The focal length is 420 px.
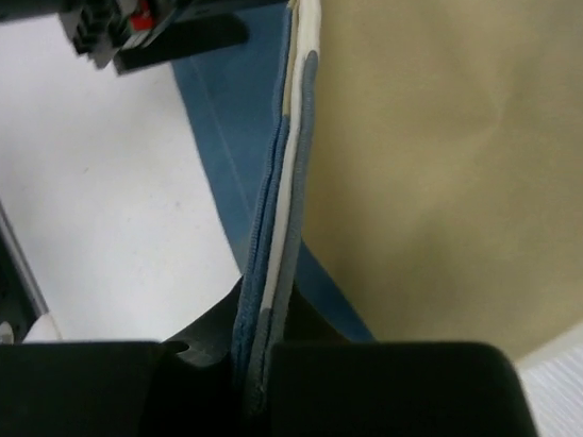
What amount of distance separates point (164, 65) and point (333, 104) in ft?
0.492

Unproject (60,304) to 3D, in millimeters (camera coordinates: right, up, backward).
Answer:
(-195, -73, -351)

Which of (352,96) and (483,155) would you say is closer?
(483,155)

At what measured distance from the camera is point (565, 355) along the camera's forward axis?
0.531 feet

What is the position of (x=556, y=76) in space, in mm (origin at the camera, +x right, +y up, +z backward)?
(106, 57, -167)

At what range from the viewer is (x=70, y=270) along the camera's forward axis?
346mm

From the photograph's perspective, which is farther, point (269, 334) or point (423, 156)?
point (423, 156)

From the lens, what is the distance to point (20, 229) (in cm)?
39.5

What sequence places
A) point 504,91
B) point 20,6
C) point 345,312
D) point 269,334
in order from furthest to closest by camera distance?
point 345,312
point 504,91
point 20,6
point 269,334

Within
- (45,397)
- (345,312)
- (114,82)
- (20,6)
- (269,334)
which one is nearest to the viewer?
(45,397)

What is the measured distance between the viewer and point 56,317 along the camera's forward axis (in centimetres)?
35.3

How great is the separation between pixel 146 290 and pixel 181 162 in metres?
0.094

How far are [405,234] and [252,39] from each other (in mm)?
152

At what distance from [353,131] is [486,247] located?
0.082 m

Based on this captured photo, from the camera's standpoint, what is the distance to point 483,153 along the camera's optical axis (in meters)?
0.179

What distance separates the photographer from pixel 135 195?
30.7 cm

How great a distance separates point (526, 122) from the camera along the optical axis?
17.2 cm

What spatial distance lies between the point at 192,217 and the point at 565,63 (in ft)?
0.701

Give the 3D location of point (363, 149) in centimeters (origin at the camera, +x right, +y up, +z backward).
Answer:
(3.5, 3.4, -20.6)

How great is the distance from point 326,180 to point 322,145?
1.9 centimetres

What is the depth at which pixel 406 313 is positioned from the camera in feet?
0.628

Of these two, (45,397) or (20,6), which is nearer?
(45,397)

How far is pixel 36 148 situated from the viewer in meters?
0.389
